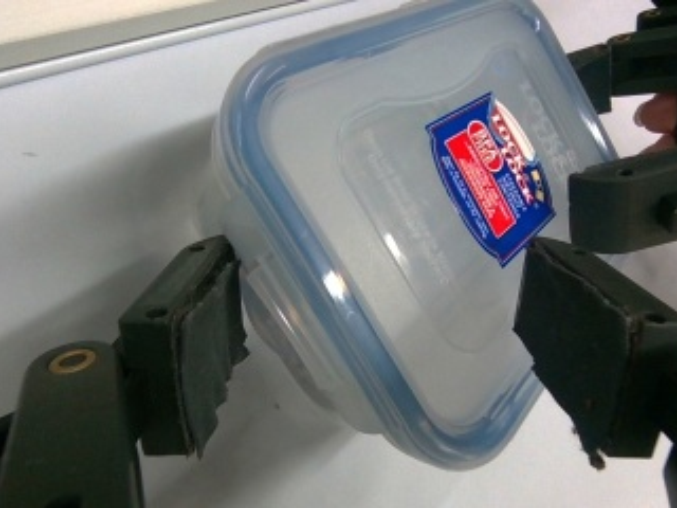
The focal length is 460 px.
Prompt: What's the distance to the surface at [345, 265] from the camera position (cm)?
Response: Somewhere near 7.9 cm.

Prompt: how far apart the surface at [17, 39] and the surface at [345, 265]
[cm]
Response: About 10.9 cm apart.

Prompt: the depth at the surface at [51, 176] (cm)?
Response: Its depth is about 12.2 cm.

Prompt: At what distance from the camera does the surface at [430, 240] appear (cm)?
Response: 9.0 cm or so.

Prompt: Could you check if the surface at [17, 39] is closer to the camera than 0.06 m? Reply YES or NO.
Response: NO

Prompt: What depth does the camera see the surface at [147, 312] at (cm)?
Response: Its depth is about 6.7 cm.

